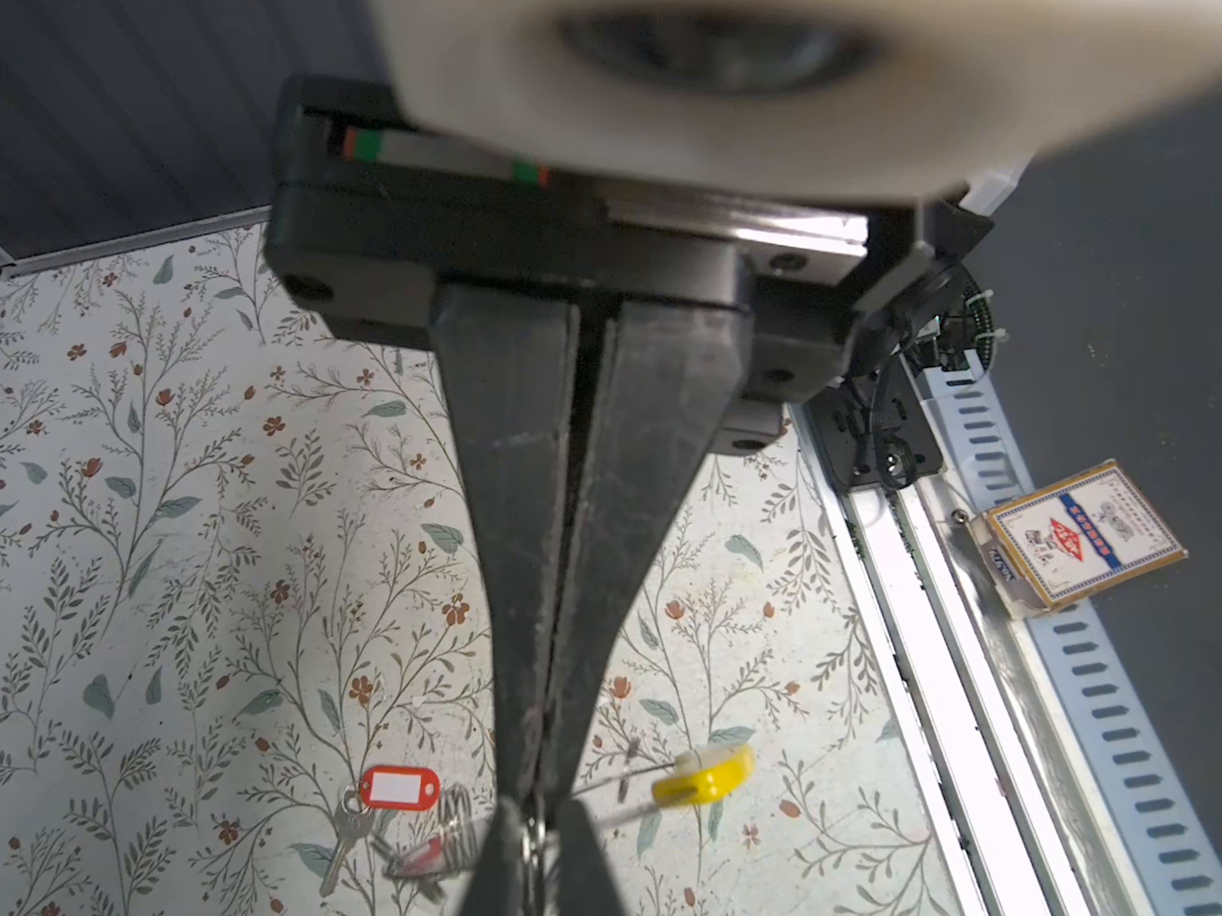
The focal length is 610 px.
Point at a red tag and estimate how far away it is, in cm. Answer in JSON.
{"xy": [393, 788], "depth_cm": 36.3}
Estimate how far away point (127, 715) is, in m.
0.402
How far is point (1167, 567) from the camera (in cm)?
35.9
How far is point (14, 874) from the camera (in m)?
0.372
